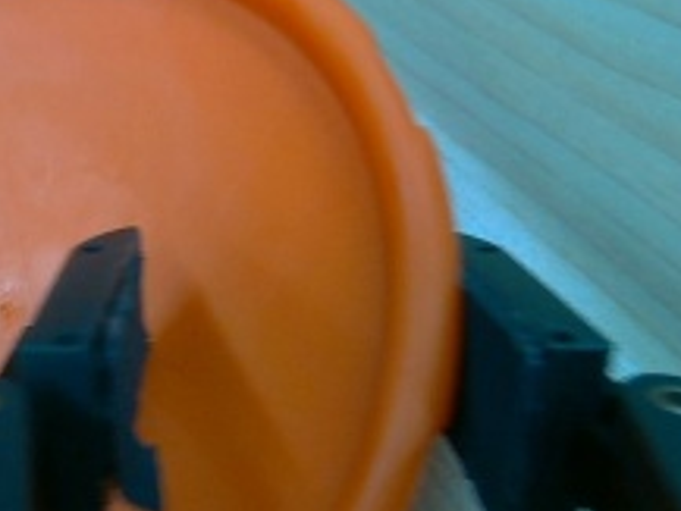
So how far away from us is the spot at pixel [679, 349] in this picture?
4.6 inches

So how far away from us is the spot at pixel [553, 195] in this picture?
5.1 inches

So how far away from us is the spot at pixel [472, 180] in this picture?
5.1 inches

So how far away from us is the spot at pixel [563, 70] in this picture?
5.6 inches

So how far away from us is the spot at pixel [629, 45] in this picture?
5.7 inches

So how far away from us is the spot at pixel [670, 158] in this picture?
5.2 inches

